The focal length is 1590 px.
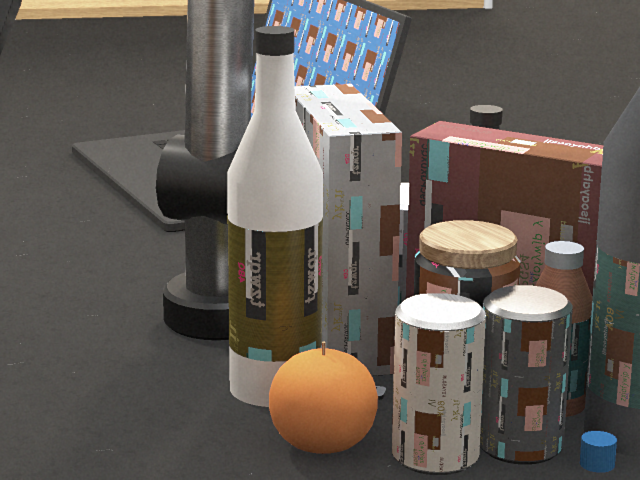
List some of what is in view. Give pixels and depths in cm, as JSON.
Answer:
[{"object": "cap", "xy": [598, 451], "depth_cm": 117.6}]

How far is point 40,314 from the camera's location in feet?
4.815

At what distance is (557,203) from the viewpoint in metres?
1.284

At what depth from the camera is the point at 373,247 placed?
4.275 ft

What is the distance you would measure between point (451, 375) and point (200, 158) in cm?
35.1

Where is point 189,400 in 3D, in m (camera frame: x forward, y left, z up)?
(1.295, 0.106, -0.131)

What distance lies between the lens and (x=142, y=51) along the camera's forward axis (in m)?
2.511

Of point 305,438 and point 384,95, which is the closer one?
point 305,438

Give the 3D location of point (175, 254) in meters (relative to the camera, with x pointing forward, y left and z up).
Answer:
(1.624, 0.148, -0.015)

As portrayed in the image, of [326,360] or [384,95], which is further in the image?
[384,95]

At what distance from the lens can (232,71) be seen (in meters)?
1.362

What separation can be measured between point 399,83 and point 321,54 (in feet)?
1.488

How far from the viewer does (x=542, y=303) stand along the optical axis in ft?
3.845

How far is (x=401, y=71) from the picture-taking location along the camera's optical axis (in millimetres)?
2396

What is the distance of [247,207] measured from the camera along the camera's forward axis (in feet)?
4.049

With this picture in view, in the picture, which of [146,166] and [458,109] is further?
[458,109]

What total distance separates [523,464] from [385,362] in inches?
7.42

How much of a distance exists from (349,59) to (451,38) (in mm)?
826
